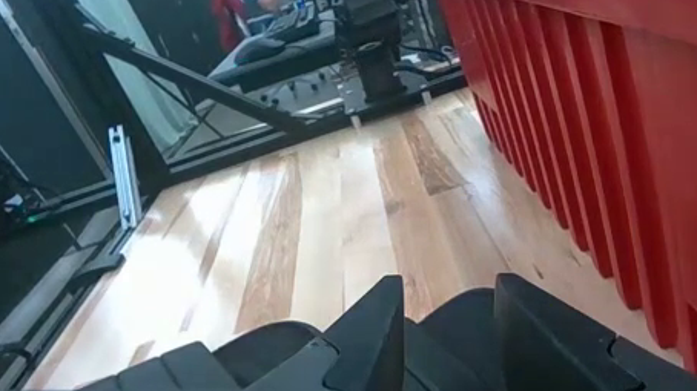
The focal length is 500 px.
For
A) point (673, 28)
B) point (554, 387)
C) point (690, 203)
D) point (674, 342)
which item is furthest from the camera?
point (674, 342)

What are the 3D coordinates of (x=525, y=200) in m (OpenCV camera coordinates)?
(0.151, 0.004, 0.409)

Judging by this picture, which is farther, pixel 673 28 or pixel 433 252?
pixel 433 252

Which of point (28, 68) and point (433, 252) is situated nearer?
point (433, 252)

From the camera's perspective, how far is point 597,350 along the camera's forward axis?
0.066m

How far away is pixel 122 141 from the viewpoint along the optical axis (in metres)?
0.732

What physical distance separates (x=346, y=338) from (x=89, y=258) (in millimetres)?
630

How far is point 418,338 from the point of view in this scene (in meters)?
0.252

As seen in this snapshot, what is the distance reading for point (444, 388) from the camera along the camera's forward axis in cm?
21.5

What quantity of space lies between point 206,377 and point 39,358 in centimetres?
26.7

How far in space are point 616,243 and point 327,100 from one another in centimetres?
69.2

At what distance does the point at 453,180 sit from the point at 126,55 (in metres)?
0.484

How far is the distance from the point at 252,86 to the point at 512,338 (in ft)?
3.844

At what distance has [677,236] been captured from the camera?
0.601ft

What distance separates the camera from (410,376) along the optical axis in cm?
22.3

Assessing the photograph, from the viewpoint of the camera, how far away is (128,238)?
0.649 m

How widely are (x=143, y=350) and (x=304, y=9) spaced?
3.441 feet

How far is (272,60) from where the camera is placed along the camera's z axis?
3.842 ft

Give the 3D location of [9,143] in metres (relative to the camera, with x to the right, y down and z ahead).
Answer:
(-1.799, -0.278, 2.878)

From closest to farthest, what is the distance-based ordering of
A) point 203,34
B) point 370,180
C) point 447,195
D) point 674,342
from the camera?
point 674,342 → point 447,195 → point 370,180 → point 203,34

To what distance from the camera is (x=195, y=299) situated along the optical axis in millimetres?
459

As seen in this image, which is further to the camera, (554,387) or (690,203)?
(690,203)

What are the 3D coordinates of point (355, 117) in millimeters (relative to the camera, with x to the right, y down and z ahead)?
(12, -113, 729)
